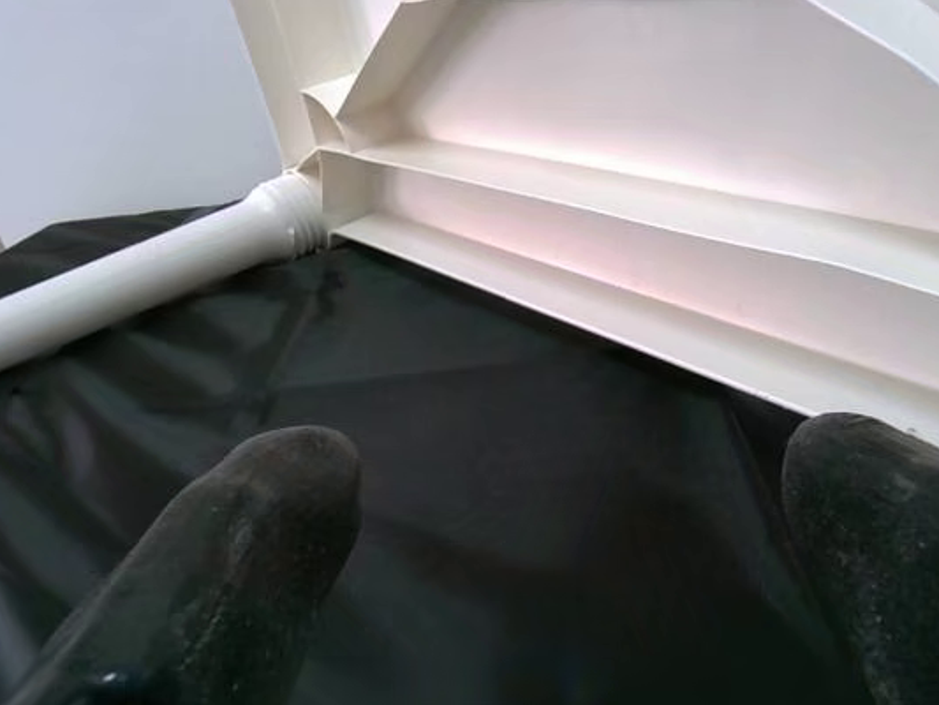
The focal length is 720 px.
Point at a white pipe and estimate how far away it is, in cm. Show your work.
Location: (277, 224)
Edges: (116, 252), (139, 311)
Apparent size = √((139 - 116)² + (311 - 252)²) = 63 px
Real size ≈ 3.4 cm
Depth = focal length × real size / apparent size = 720 × 3.4 / 63 = 38.9 cm
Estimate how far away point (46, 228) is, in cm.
58.8
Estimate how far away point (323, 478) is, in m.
0.085
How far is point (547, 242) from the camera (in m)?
0.332
